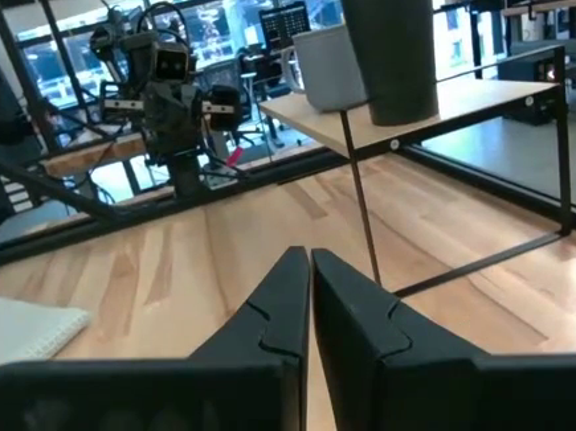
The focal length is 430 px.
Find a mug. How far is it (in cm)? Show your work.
Location: (334, 86)
Opposite edges: (309, 32), (332, 110)
Size in pixels = √((332 - 309)² + (110 - 32)²) = 81 px
Real size ≈ 8.6 cm
Distance from the camera = focal length × real size / size in pixels = 430 × 8.6 / 81 = 45.7 cm
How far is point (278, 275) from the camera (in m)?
0.086
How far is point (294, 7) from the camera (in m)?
4.259
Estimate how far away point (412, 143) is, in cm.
35.7
